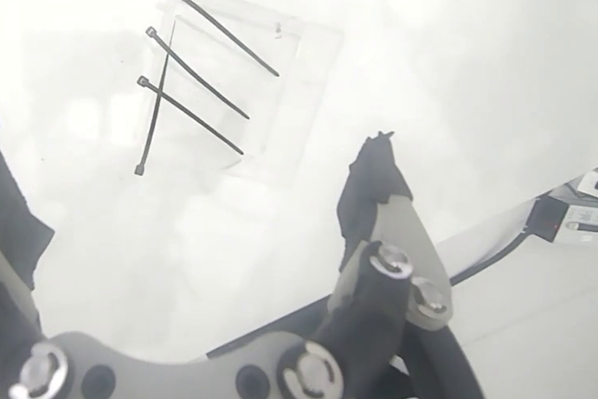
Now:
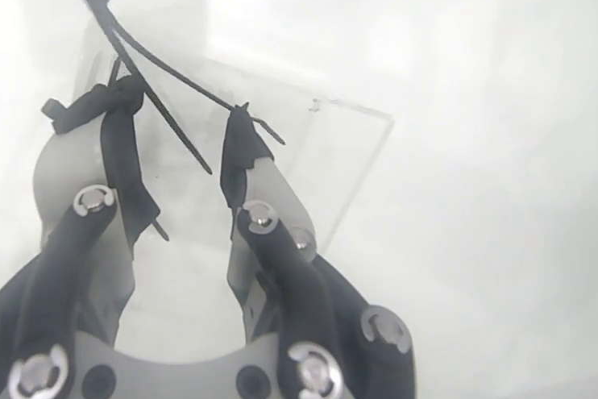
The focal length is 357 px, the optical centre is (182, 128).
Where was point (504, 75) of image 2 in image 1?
[388, 2]
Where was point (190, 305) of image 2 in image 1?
[214, 199]
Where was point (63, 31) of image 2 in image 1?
[111, 2]
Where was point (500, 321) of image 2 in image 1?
[425, 178]
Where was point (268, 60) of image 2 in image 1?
[244, 8]
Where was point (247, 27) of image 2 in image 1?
out of view
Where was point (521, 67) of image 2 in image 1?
out of view
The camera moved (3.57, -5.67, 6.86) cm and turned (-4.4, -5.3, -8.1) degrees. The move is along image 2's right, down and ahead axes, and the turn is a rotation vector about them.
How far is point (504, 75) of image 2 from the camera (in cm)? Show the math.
Same point in image 1: (388, 2)
Lens distortion: small
Without the rotation = (388, 2) rotated by (4.4, 5.3, 8.1) degrees = (461, -3)
Shift in y = -3 - 75 = -78 px
Pixels from centre = -3 - 128 = -131 px
Depth = (focal length * move down - pixels from centre * move ahead) / shift = (357 * (-5.67) - (-131) * 6.86) / (-78) = (-2024.19 - (-898.66)) / (-78) = -1125.53 / (-78) = 14.4 cm
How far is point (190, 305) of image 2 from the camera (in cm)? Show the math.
Same point in image 1: (214, 199)
Lens distortion: small
Without the rotation = (214, 199) rotated by (4.4, 5.3, 8.1) degrees = (238, 178)
Shift in y = 178 - 305 = -127 px
Pixels from centre = 178 - 128 = 50 px
Depth = (focal length * move down - pixels from centre * move ahead) / shift = (357 * (-5.67) - 50 * 6.86) / (-127) = (-2024.19 - 343) / (-127) = -2367.19 / (-127) = 18.6 cm
